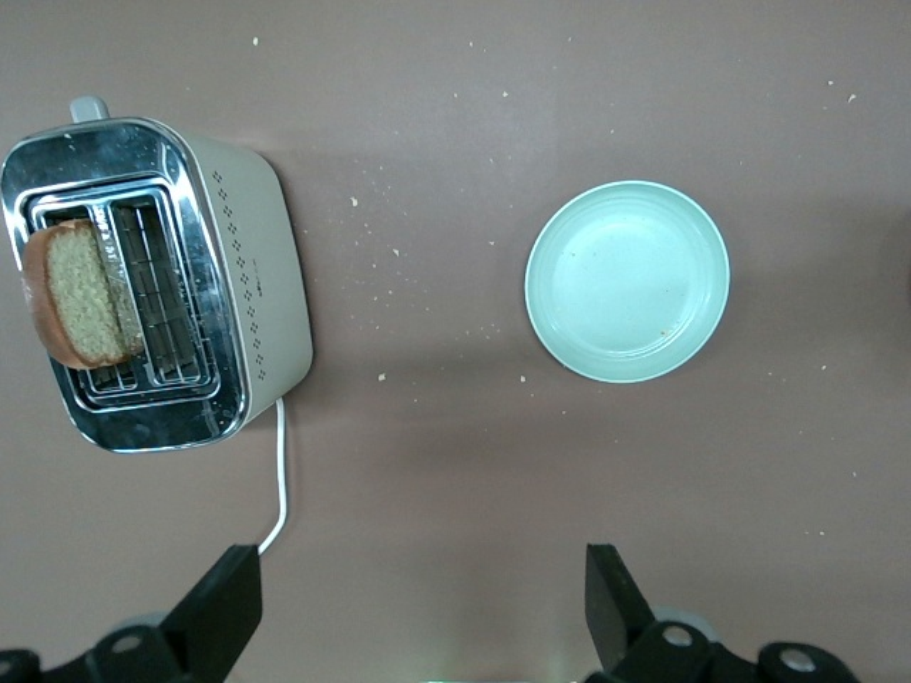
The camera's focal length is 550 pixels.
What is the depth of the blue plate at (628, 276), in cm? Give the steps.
Physical size ≈ 19.6 cm
Edge pixels: (525, 281), (728, 281)
Size in the image = 728 − 525 = 203 px
Depth = focal length × physical size ÷ size in the image = 550 × 19.6 ÷ 203 = 53.1 cm
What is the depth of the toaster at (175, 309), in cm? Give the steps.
Physical size ≈ 24.2 cm
Edge pixels: (113, 119), (219, 441)
Size in the image = √((219 − 113)² + (441 − 119)²) = 339 px
Depth = focal length × physical size ÷ size in the image = 550 × 24.2 ÷ 339 = 39.3 cm
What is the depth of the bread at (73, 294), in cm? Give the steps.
Physical size ≈ 10.0 cm
Edge pixels: (47, 228), (101, 366)
Size in the image = √((101 − 47)² + (366 − 228)²) = 148 px
Depth = focal length × physical size ÷ size in the image = 550 × 10.0 ÷ 148 = 37.2 cm
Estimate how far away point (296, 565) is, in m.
0.653
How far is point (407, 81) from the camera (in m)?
0.530
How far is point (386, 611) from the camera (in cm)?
66.0
